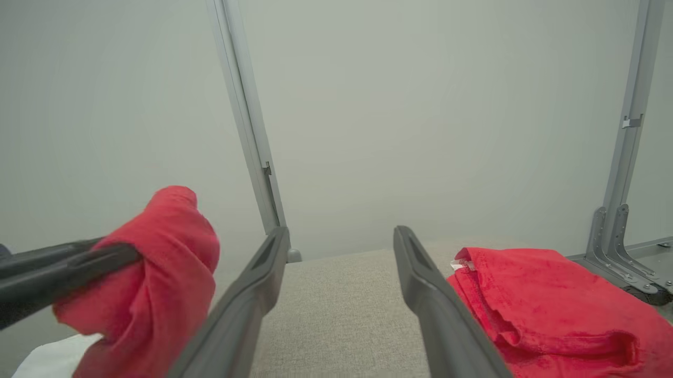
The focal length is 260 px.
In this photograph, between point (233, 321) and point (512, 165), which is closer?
point (233, 321)

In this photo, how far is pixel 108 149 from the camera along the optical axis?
0.642 meters

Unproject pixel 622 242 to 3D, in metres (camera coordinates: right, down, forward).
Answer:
(0.848, 0.094, 0.732)

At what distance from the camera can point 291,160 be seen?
677 mm

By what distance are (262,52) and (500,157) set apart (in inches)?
25.85

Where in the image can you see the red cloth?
(157, 273)

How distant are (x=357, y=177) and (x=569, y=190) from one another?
60.9 centimetres

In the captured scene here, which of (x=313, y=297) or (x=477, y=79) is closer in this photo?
(x=313, y=297)

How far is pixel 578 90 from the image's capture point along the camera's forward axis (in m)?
0.638

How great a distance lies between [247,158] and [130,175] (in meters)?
0.312

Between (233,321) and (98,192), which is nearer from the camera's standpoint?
(233,321)

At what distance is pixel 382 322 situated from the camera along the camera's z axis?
0.908 ft

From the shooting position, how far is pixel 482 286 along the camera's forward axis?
0.263m

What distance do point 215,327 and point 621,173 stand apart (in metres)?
1.061

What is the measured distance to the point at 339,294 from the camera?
33.2cm

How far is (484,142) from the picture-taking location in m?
0.673

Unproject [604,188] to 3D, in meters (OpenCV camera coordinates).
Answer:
(0.778, -0.064, 0.724)

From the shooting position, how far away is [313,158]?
676mm
